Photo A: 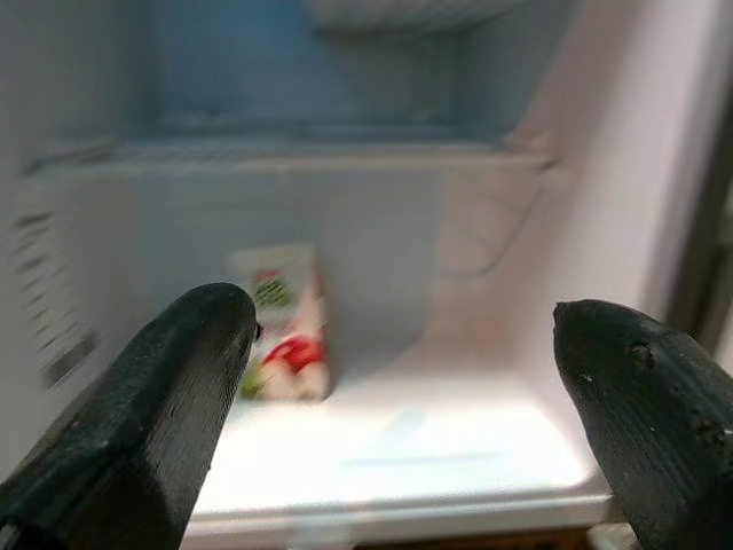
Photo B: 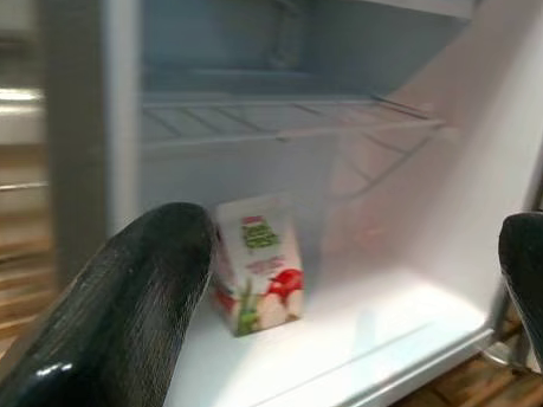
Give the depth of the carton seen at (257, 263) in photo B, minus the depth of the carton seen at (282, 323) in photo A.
2.8 inches

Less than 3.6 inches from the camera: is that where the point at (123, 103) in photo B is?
nope

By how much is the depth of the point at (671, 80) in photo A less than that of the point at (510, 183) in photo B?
8.1 inches

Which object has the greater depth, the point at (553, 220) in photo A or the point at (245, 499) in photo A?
the point at (553, 220) in photo A

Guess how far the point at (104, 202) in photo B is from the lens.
7.5 inches

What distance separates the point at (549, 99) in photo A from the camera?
12.2 inches

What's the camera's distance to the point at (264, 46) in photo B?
22.3 inches

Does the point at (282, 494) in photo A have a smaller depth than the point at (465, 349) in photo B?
yep

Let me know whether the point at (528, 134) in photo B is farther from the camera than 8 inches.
yep

